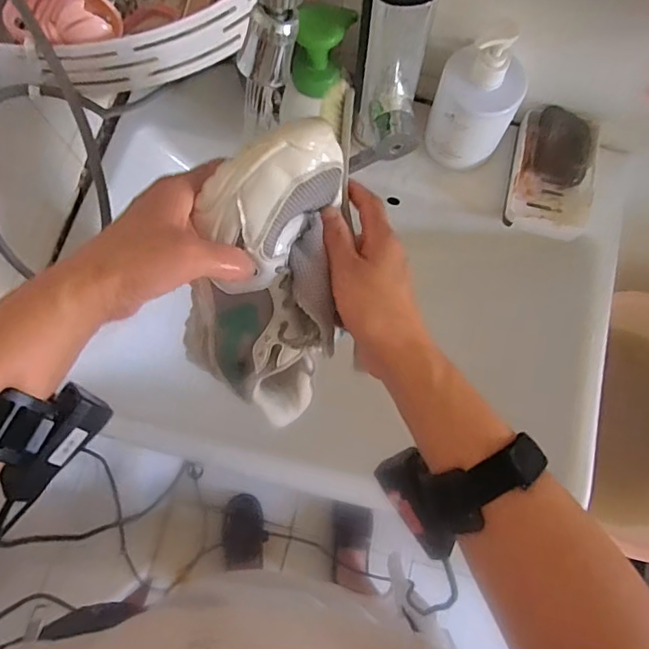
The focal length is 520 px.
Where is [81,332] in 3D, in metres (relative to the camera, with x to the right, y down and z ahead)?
(-0.139, 0.004, 0.302)

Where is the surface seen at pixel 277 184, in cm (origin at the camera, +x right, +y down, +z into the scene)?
(-2.8, -8.4, 31.3)

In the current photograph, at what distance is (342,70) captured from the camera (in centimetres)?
49.7

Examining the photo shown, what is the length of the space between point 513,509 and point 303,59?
0.411 meters

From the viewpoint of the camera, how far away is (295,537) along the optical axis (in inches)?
49.97

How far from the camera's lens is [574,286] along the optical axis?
55.8 cm

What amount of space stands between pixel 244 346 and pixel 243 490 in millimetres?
961

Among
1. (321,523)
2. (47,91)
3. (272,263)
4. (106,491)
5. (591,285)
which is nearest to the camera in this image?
(272,263)

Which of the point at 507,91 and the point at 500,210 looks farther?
the point at 500,210

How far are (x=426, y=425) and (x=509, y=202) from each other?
1.088 ft

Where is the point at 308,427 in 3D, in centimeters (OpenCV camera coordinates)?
(-4.0, 25.2, 129.5)

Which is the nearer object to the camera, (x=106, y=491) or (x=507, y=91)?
(x=507, y=91)

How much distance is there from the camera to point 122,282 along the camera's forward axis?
11.67 inches

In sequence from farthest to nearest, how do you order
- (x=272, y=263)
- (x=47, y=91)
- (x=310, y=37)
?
1. (x=310, y=37)
2. (x=47, y=91)
3. (x=272, y=263)

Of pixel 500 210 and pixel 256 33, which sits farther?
pixel 500 210

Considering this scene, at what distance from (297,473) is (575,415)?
86.4 centimetres

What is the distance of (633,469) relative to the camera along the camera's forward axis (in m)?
0.835

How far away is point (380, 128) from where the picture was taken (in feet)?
1.641

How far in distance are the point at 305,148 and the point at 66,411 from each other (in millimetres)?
215

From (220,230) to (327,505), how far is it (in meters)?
1.058

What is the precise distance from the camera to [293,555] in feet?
4.124

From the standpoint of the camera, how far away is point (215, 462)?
1.235 m

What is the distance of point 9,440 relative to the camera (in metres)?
0.282
